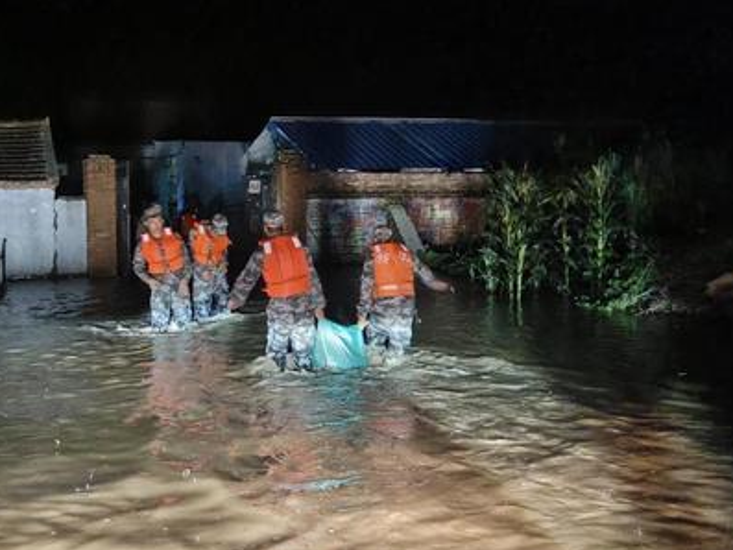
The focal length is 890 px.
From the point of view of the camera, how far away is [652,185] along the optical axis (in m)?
20.4

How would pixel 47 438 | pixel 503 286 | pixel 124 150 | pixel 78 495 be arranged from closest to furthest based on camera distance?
1. pixel 78 495
2. pixel 47 438
3. pixel 503 286
4. pixel 124 150

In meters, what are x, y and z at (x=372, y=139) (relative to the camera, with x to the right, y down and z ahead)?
(0.16, -4.09, 26.90)

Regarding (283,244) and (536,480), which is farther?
(283,244)

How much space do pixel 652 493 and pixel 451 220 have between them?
19241 millimetres

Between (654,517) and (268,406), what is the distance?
439 cm

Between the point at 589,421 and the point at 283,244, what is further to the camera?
the point at 283,244

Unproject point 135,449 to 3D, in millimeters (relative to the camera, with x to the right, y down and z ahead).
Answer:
(-2124, 1605, 8180)

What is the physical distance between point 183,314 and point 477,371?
5734mm

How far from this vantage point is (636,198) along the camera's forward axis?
18827mm

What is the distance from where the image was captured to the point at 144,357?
1256 cm

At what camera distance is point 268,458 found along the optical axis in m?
7.89

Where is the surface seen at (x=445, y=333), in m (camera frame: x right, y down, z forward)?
(1.26, 0.92, 14.40)

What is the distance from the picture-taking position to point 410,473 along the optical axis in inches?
297

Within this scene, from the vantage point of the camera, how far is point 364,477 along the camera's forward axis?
7.44 m

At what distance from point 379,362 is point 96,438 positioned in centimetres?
412

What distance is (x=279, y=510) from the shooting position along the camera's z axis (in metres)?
6.70

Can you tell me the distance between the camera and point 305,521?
6493 mm

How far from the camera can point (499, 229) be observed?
64.0ft

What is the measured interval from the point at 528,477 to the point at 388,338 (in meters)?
4.27

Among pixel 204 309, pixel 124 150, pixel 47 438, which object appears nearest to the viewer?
pixel 47 438

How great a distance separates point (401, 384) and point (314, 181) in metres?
15.0

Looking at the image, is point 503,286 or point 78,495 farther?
point 503,286
